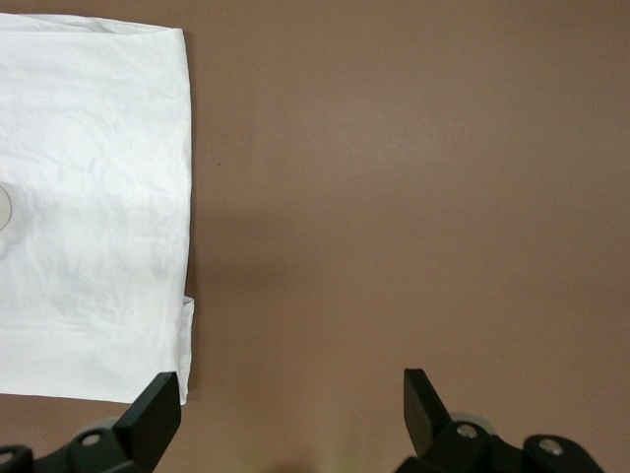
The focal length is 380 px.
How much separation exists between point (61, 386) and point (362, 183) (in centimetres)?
61.1

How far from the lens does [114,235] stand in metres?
0.609

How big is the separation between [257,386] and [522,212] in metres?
0.538

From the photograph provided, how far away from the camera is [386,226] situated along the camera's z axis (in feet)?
2.043

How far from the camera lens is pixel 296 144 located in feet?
1.967

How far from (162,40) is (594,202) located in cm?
72.5

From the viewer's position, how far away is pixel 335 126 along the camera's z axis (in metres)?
0.595

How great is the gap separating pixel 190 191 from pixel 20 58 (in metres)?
0.313

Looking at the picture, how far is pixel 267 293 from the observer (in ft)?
2.100

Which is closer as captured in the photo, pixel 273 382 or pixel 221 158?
pixel 221 158

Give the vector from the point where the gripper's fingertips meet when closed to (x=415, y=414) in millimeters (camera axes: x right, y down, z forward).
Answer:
(45, 1, -33)

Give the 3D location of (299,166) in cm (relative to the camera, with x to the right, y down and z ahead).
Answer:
(-2.8, -11.4, 60.5)

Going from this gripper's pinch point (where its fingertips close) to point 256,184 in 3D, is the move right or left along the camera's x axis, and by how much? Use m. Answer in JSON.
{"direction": "left", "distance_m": 0.087}

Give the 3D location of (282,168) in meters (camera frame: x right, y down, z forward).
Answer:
(-0.056, -0.111, 0.605)

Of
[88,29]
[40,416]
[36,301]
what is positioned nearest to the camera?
[88,29]

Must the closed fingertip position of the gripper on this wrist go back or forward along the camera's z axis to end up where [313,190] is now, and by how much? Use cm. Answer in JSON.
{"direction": "forward", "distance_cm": 44.8}

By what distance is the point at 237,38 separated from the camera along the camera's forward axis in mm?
572

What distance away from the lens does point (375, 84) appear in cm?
58.5

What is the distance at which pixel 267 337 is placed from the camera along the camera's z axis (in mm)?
653

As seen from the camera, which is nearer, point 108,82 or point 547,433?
point 108,82

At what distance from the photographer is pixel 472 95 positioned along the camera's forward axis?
0.589m

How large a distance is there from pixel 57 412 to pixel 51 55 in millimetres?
591

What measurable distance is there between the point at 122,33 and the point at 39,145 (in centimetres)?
21.4

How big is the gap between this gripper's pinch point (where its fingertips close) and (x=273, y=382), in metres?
0.544

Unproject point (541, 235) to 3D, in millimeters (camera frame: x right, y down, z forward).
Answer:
(372, -5, 628)

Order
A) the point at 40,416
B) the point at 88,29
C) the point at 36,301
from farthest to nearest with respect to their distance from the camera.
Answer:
the point at 40,416 → the point at 36,301 → the point at 88,29

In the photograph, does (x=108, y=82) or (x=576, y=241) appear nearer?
(x=108, y=82)
